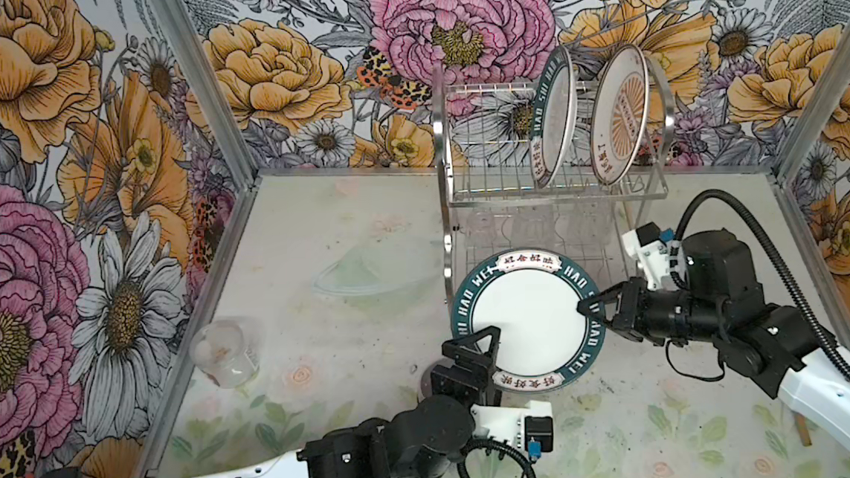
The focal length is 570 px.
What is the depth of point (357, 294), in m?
1.06
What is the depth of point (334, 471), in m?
0.53
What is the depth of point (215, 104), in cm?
111.8
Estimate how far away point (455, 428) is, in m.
0.53
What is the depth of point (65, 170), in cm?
74.8
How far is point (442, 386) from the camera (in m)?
0.64
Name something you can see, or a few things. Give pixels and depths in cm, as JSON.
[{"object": "pink patterned white plate", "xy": [616, 135], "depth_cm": 85.9}]
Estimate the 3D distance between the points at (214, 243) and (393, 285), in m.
0.41
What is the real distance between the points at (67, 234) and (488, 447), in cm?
62.5
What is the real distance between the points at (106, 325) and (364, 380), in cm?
38.5
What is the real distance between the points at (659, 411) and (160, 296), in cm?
85.6
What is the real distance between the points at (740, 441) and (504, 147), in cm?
72.2
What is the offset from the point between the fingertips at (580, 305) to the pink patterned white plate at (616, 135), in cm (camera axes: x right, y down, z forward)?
7.1, -24.3, 10.5
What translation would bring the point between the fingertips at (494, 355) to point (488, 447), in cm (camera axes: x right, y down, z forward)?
-0.6, 7.2, -11.6
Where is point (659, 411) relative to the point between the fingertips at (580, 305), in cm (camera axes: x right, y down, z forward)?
14.9, 19.0, 14.6
